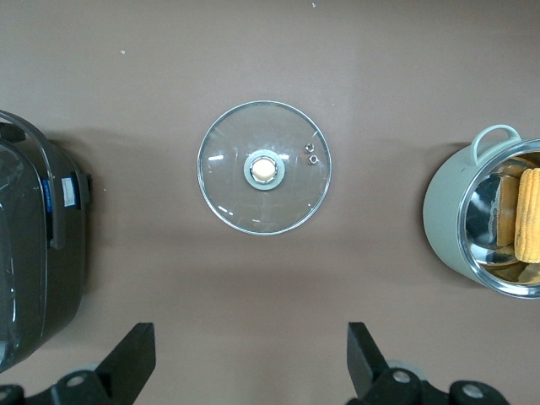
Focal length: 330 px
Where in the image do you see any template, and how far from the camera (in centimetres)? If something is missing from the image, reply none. none
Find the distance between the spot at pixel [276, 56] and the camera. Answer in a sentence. Relative to the camera, the spot at pixel [276, 56] sits at a depth of 56.3 centimeters.
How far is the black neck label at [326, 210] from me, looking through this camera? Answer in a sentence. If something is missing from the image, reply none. none
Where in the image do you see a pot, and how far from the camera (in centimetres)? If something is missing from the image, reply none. [484, 224], 55.2 centimeters
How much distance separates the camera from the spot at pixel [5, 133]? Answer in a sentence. The estimated depth of the spot at pixel [5, 133] from the camera is 44.1 centimeters.
